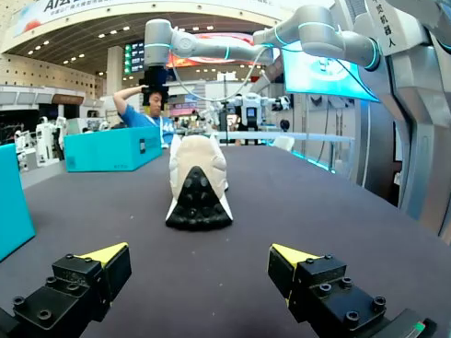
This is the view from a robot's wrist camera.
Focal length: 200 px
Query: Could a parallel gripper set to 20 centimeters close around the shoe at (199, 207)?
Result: yep
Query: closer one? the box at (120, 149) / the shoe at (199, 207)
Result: shoe
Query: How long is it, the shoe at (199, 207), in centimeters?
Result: 12.3
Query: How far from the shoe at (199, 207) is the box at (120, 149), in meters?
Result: 0.447
